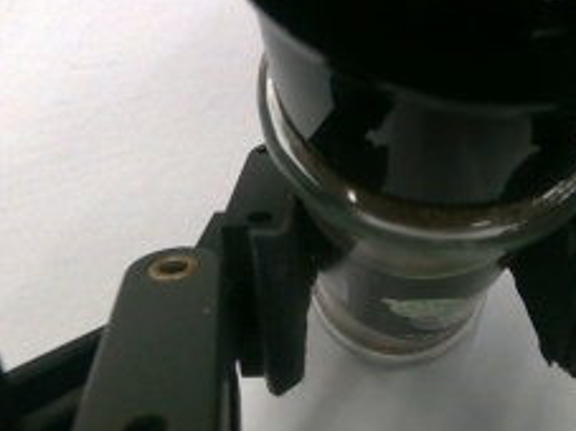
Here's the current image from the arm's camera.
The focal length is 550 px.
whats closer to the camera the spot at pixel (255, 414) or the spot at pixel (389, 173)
spot at pixel (389, 173)
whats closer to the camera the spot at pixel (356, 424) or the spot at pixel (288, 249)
spot at pixel (288, 249)
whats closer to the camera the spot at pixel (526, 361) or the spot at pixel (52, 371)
spot at pixel (52, 371)
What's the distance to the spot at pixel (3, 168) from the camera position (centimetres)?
15.9
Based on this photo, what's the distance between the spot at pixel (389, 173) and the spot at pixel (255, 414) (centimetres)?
8.9
